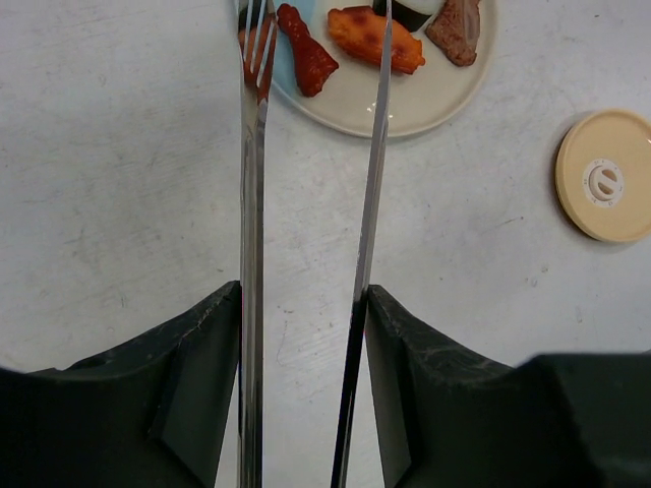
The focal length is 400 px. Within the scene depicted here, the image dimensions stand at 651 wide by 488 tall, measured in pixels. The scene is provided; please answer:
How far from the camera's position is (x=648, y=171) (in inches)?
13.68

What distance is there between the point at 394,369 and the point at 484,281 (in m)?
0.265

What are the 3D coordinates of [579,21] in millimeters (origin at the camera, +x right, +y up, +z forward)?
(233, 202, 352)

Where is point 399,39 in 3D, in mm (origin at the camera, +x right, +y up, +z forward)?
(58, 149, 283)

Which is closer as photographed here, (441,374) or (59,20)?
(441,374)

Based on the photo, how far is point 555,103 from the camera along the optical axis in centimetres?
34.5

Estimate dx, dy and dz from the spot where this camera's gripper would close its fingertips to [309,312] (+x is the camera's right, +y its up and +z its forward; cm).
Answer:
(-0.1, -3.1, 14.5)

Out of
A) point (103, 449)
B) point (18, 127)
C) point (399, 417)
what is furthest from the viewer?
point (18, 127)

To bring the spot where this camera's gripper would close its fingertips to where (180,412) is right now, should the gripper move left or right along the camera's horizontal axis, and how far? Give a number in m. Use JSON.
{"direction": "left", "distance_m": 0.023}

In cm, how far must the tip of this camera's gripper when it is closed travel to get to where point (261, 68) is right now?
8.8

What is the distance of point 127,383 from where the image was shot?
6.0 cm

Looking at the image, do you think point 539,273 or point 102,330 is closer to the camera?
point 102,330

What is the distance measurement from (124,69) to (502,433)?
310mm

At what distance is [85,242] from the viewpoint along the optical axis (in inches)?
10.39

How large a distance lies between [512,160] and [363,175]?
133 millimetres

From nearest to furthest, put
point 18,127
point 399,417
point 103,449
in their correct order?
point 103,449
point 399,417
point 18,127

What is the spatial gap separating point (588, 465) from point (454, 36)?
13.46 inches

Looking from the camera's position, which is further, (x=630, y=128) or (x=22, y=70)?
(x=630, y=128)

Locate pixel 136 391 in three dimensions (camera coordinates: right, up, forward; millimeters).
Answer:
(-29, -23, 63)

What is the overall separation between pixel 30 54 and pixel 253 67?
204 millimetres

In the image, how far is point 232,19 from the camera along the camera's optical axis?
0.946ft

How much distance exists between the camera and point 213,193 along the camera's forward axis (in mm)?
282

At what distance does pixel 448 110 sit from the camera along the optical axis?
312 mm

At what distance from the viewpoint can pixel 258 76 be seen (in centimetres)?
15.5

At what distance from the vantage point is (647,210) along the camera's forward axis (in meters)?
0.346

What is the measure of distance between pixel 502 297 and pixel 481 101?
0.164 metres

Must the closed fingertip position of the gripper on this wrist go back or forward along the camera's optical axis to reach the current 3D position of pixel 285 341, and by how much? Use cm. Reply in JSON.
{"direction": "forward", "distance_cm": 14.0}
